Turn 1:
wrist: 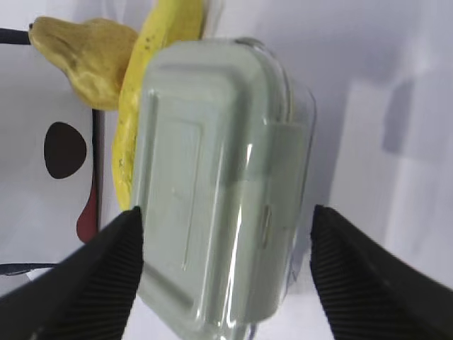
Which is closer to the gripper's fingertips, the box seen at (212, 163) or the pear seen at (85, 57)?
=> The box.
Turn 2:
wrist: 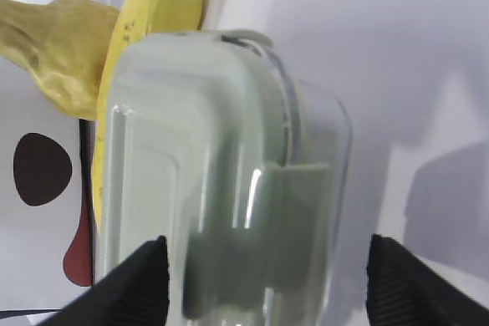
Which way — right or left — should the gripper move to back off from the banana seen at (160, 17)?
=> Right.
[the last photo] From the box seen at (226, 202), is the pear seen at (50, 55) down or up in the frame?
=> Up.
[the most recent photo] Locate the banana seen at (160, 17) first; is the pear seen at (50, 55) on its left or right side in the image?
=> Left.
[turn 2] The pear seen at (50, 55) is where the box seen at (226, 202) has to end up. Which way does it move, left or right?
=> Left.
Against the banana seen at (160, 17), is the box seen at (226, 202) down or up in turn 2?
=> Down.
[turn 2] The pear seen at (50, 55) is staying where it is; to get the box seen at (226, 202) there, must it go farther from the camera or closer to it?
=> Farther.
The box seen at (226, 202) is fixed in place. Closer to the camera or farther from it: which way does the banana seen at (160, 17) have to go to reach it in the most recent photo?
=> Closer.
